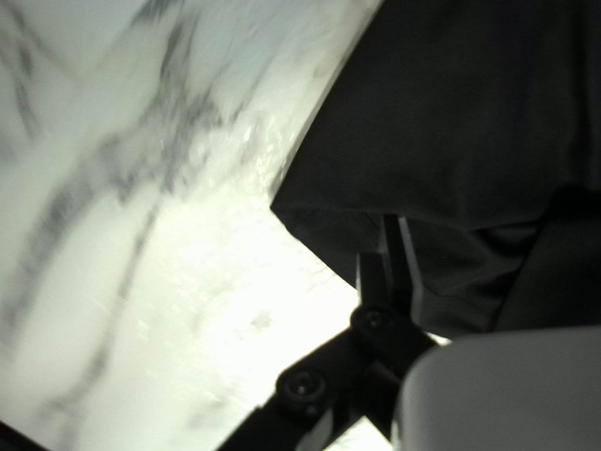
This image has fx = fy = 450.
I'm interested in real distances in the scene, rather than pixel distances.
Query: Can you measure point <381, 104> to point <428, 131>?
Result: Roughly 0.025 m.
Query: Distance of point <313, 83> relative to point <576, 398>?
Result: Roughly 0.182 m.
Query: Are the camera and point <576, 398> less than 0.03 m apart?
Result: No.
